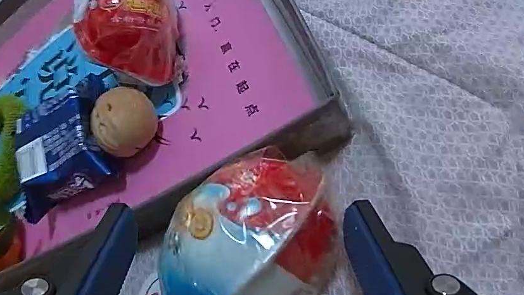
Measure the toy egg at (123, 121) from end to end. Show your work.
True span ≈ 3.2 cm
Edge pixels: (103, 93), (143, 148)
Span in the image = √((143 - 103)² + (148 - 93)²) = 68 px
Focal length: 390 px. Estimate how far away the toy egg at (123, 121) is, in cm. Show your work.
Distance = focal length × true span / span in the image = 390 × 3.2 / 68 = 18.4 cm
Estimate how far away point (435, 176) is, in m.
0.126
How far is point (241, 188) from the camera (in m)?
0.110
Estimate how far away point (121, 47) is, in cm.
17.1
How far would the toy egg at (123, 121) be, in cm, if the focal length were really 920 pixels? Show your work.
Distance = focal length × true span / span in the image = 920 × 3.2 / 68 = 43.3 cm
